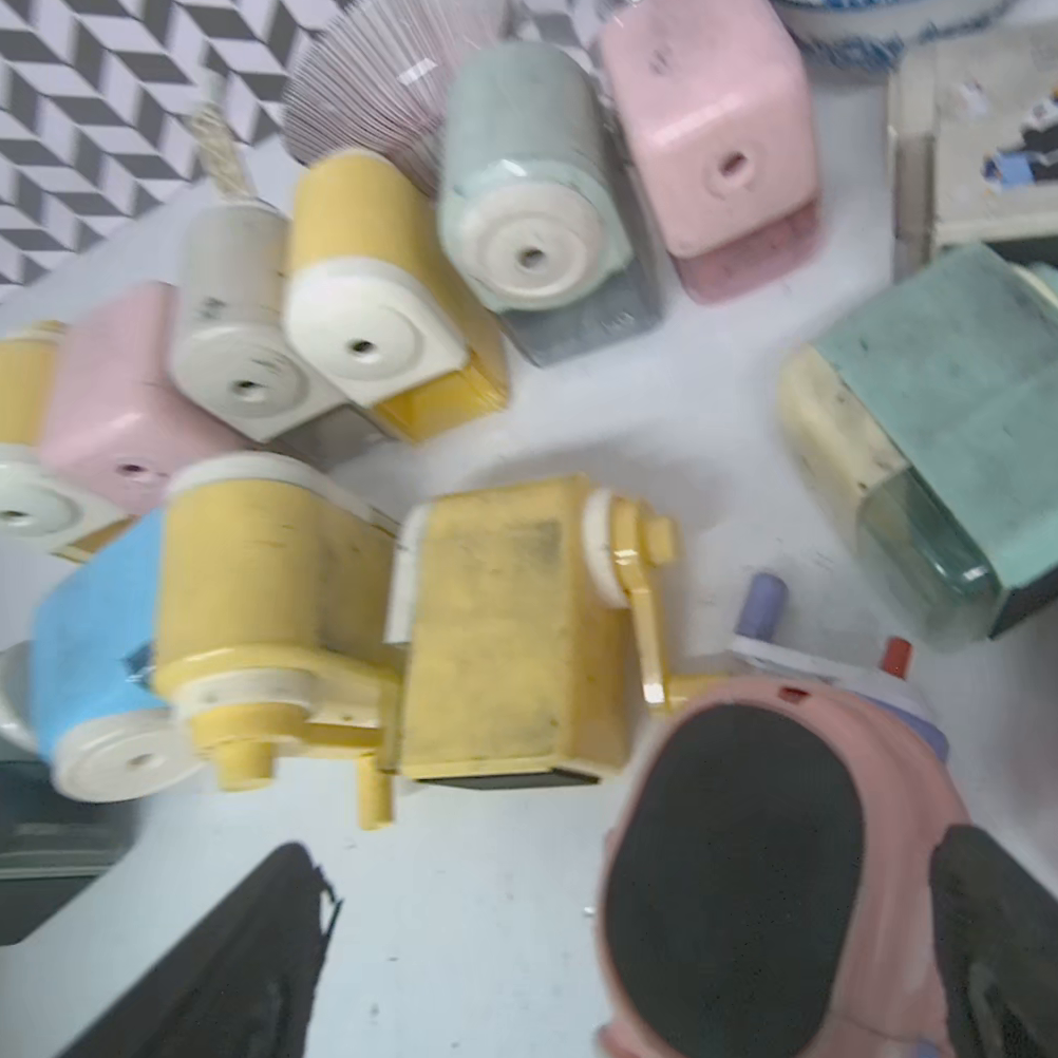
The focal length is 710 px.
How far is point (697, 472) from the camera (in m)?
0.247
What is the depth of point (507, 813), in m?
0.224
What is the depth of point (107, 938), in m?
0.249
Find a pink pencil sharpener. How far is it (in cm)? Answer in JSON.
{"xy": [702, 57], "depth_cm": 21.1}
